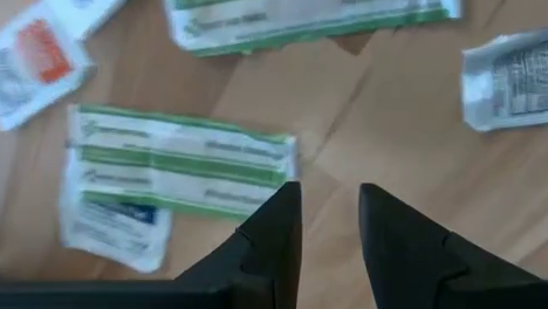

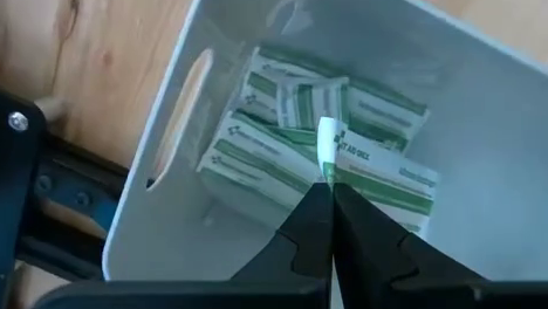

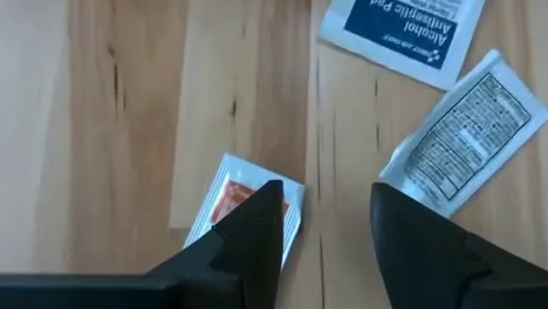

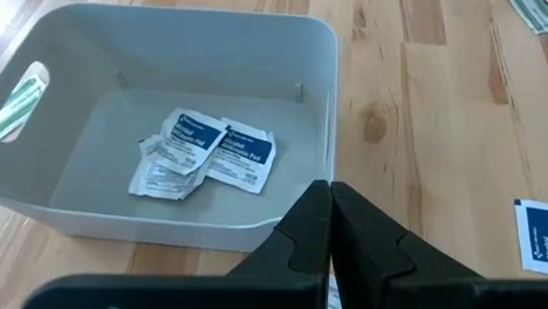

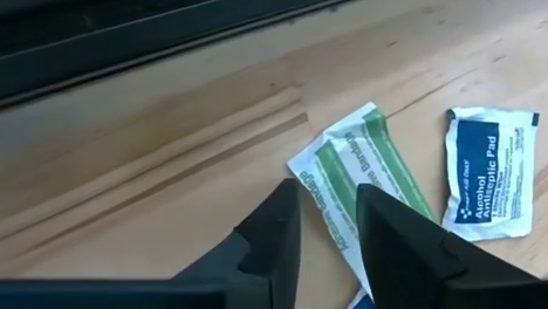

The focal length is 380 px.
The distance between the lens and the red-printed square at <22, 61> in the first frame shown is 152 millimetres.
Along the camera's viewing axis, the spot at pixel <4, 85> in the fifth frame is 79 millimetres out.
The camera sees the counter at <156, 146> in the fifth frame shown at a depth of 90 millimetres.
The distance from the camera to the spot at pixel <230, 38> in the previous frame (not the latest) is 263 millimetres.
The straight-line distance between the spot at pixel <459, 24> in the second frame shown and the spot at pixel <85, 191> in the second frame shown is 188 millimetres.
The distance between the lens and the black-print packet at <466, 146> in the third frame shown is 123 millimetres.
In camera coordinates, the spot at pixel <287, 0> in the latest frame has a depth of 97 millimetres.
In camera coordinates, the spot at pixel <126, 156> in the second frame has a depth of 217 millimetres.
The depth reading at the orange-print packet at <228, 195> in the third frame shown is 127 millimetres.
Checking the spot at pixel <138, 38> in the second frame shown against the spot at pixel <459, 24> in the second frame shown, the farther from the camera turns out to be the spot at pixel <138, 38> in the second frame shown.
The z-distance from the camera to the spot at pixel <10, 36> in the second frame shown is 198 millimetres.
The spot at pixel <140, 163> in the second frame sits 130 millimetres from the camera.
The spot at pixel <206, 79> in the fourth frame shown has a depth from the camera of 299 millimetres.
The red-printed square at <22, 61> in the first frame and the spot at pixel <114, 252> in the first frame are 90 millimetres apart.
